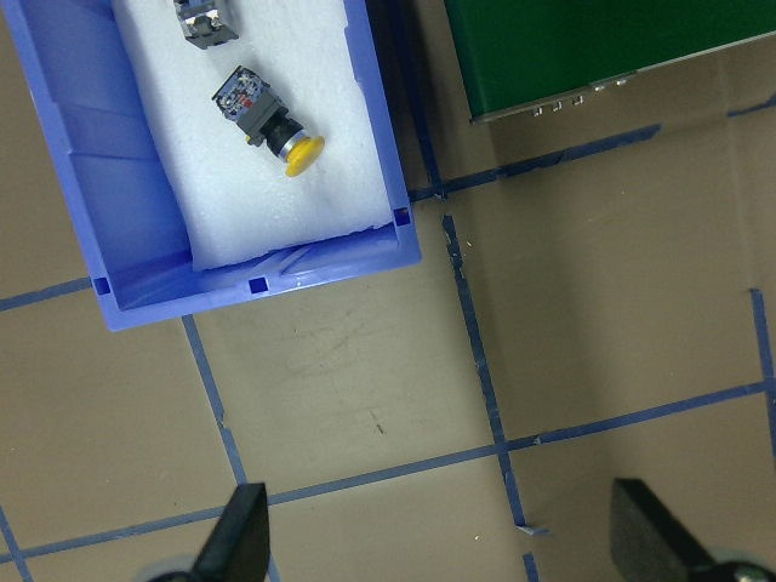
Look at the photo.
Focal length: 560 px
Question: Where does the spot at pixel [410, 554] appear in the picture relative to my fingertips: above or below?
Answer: In the picture, the spot at pixel [410, 554] is below the fingertips.

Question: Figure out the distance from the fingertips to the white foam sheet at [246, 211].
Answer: The fingertips are 333 millimetres from the white foam sheet.

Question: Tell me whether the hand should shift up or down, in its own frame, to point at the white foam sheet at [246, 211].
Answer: In the tool frame, pointing straight at the white foam sheet at [246, 211] requires the gripper to move up.

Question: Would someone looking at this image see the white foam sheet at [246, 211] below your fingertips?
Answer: No.

